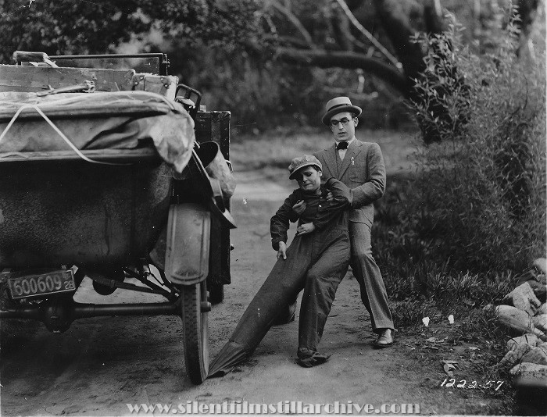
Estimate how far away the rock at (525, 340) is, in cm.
401.2
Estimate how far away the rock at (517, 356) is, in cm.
382.4
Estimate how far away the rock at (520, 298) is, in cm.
493.0
